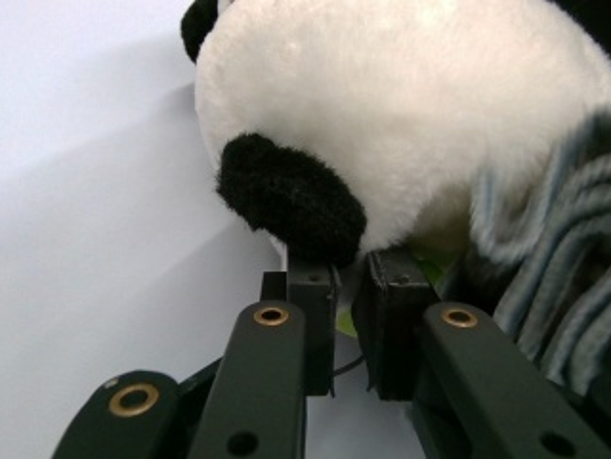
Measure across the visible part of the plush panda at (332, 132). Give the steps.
Actual size ≈ 9.8 cm
Endpoints: (203, 132), (568, 132)
Size in pixels = 568 − 203 = 365 px
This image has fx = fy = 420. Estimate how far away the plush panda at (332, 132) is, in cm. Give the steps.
Distance from the camera = focal length × actual size ÷ size in pixels = 420 × 9.8 ÷ 365 = 11.3 cm
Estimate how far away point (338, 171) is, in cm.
9.2
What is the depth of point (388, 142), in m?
0.109
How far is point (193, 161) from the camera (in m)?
0.223
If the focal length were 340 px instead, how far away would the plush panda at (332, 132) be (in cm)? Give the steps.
Distance from the camera = focal length × actual size ÷ size in pixels = 340 × 9.8 ÷ 365 = 9.1 cm
